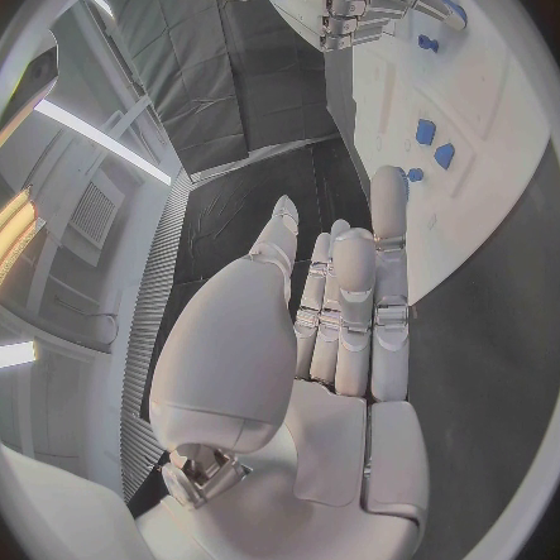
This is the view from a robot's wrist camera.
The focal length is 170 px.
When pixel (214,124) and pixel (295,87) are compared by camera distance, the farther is pixel (214,124).
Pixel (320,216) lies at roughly 94 cm from the camera.
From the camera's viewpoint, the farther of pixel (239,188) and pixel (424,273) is pixel (239,188).
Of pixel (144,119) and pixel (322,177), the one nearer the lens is pixel (322,177).
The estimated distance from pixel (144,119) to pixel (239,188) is 243 cm.
